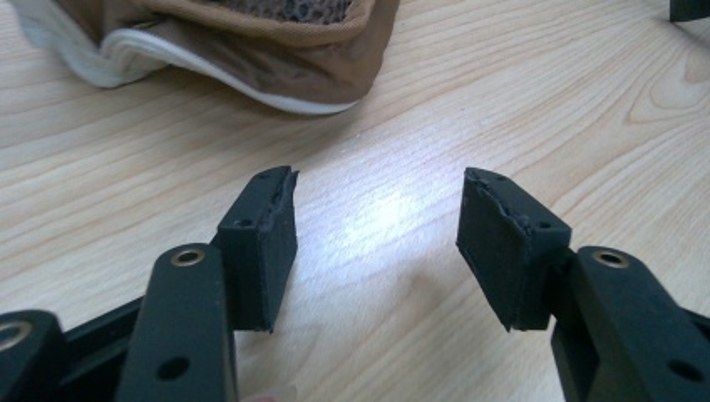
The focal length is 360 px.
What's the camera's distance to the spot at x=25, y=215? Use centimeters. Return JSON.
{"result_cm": 10.5}
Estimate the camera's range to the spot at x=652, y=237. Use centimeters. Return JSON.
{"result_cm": 14.3}
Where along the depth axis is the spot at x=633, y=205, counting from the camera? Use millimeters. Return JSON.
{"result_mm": 150}
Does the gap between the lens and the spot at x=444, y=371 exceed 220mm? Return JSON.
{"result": false}
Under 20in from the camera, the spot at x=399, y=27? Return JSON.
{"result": true}
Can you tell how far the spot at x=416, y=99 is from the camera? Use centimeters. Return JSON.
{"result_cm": 16.0}
